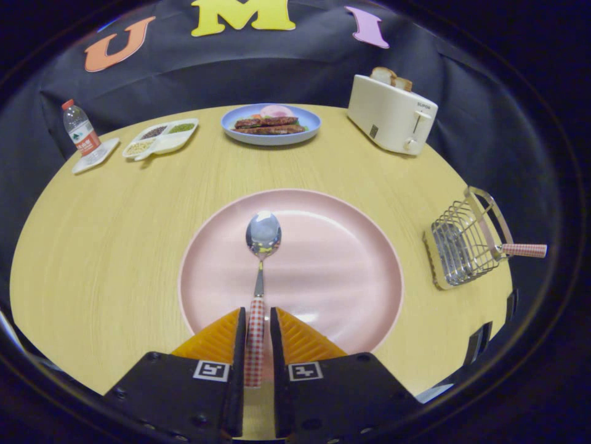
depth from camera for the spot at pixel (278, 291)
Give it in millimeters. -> About 165 mm.
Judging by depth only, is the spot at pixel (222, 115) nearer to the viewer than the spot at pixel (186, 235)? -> no
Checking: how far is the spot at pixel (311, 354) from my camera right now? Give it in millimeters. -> Depth: 80 mm.
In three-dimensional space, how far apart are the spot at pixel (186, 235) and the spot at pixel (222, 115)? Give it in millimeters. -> About 391 mm.
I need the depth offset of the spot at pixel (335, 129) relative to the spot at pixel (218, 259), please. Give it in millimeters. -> It's 227 mm farther away.
